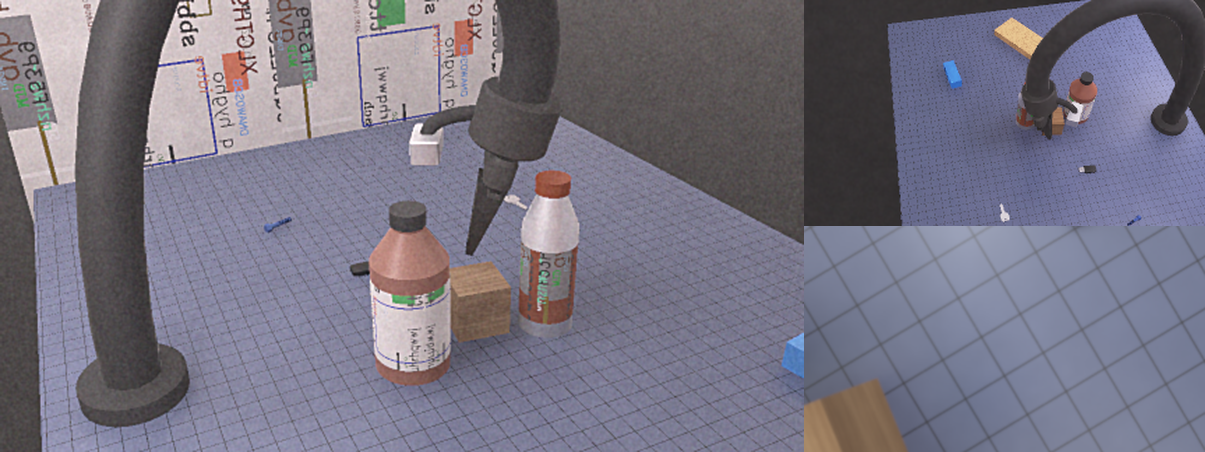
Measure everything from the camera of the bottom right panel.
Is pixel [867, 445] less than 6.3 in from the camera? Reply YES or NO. YES
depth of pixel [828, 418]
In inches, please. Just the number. 3.6
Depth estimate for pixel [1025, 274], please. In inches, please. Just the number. 5.6
